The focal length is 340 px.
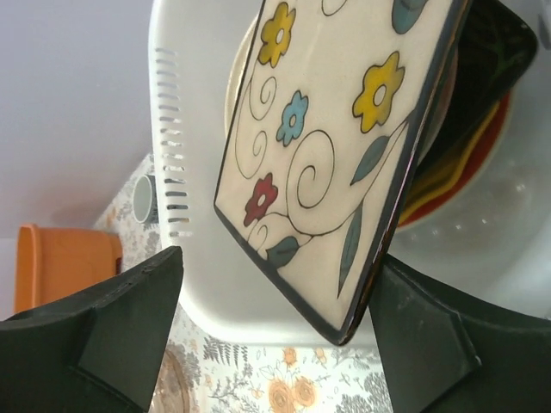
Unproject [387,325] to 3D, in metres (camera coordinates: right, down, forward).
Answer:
(0.038, 0.040, 0.115)

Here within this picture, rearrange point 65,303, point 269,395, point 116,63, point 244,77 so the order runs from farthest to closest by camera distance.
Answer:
point 116,63 > point 269,395 > point 244,77 > point 65,303

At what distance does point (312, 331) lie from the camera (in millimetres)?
180

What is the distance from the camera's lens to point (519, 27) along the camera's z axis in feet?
0.572

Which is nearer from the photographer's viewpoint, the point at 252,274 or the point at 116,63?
the point at 252,274

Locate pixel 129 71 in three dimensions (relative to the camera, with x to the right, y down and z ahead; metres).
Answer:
(-0.211, -0.200, 0.485)

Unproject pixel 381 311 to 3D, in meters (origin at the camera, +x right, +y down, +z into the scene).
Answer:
(0.039, 0.037, 0.123)

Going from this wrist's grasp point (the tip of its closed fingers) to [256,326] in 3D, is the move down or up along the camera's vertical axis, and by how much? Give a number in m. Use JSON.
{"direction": "down", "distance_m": 0.051}

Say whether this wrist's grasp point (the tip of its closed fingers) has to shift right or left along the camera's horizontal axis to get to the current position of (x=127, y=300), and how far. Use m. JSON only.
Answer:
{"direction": "left", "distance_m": 0.040}

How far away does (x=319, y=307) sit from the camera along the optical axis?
143mm

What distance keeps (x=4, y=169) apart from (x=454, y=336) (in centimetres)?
76.2

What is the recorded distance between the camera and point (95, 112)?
21.28 inches

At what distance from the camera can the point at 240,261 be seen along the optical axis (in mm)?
296

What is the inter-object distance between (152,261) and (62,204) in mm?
810

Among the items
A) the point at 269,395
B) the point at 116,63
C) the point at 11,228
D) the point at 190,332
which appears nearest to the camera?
the point at 269,395

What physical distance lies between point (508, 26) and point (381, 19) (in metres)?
0.094

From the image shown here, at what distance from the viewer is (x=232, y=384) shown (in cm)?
44.9

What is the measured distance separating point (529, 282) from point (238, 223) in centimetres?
20.0

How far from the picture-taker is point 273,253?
0.617ft

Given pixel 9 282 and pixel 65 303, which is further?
pixel 9 282

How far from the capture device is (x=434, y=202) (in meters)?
0.232

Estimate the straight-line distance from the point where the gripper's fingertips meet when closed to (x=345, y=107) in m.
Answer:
0.072

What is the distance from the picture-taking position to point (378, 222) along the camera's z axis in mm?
121

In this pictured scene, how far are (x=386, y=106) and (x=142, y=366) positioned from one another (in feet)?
0.402

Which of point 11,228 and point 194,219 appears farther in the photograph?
point 11,228

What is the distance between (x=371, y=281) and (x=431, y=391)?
0.044 meters

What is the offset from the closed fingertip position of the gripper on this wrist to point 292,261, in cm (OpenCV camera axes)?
(1.0, 0.7, 2.1)
